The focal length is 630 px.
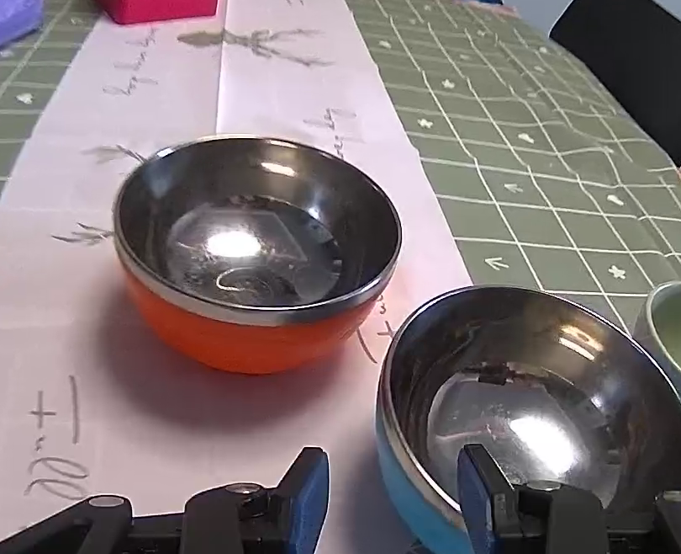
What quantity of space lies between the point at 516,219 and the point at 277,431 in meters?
0.258

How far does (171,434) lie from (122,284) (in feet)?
0.324

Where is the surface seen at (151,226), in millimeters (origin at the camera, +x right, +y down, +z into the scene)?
(-87, -24, 279)

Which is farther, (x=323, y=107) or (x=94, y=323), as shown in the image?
(x=323, y=107)

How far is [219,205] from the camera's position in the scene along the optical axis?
0.308 metres

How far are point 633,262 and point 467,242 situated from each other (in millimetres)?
138

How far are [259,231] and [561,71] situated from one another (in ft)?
1.951

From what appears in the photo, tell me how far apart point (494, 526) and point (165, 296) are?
0.551 ft

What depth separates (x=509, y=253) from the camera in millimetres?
411

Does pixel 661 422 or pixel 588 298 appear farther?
pixel 588 298

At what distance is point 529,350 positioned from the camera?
0.861 ft

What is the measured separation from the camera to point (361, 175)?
0.311m

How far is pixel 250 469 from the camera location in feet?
0.840

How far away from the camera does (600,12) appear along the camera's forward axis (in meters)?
0.810

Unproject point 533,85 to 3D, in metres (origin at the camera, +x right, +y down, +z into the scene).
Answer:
(0.218, -0.223, 0.676)

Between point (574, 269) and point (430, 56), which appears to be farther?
point (430, 56)

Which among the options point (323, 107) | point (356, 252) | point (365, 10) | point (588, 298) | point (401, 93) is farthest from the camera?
point (365, 10)

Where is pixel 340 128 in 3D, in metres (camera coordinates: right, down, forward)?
(-0.001, -0.119, 0.496)

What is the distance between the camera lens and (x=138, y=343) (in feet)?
0.974

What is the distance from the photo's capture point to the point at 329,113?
20.31 inches

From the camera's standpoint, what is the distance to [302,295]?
28.9cm

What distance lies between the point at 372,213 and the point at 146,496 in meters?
0.165

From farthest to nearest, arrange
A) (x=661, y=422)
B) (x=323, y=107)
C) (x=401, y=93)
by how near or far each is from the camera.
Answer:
(x=401, y=93) > (x=323, y=107) > (x=661, y=422)
